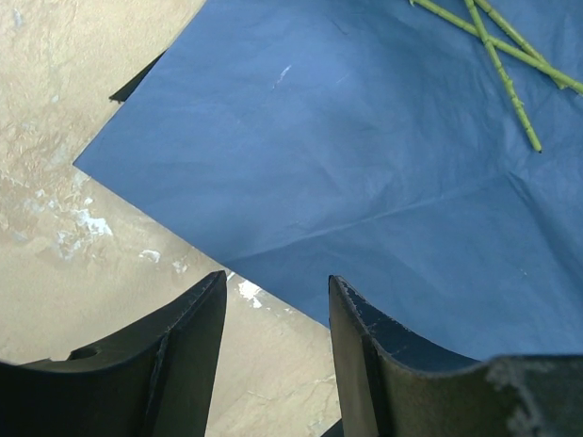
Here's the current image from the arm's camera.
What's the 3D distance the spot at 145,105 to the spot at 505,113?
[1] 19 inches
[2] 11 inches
2
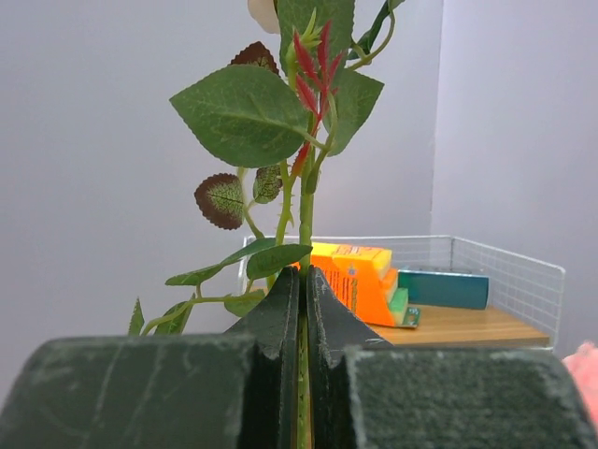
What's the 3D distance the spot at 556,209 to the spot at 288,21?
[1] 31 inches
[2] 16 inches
2
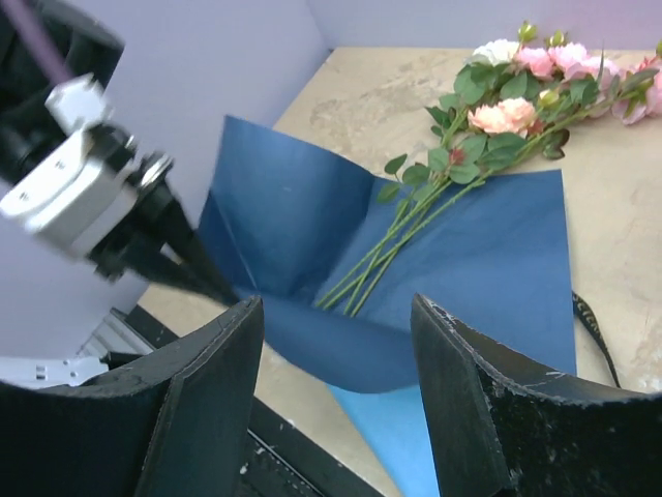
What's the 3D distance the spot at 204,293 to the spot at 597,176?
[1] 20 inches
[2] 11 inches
1
